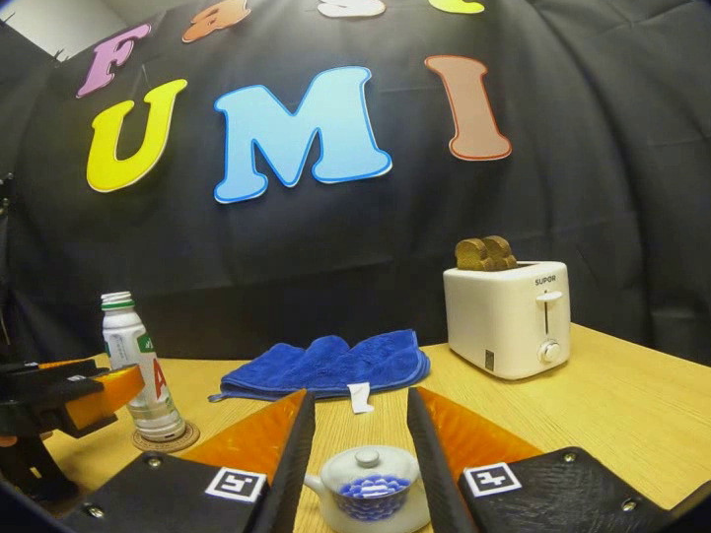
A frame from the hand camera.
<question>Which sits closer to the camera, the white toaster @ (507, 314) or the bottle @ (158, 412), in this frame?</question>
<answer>the bottle</answer>
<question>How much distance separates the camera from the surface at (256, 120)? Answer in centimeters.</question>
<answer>59.6 cm</answer>
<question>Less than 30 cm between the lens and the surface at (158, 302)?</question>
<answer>no</answer>
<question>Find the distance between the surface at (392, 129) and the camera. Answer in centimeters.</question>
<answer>61.4 cm</answer>
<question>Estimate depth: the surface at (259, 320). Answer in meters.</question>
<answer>0.610 m</answer>
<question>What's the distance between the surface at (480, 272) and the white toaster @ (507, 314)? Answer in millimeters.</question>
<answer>88 mm</answer>
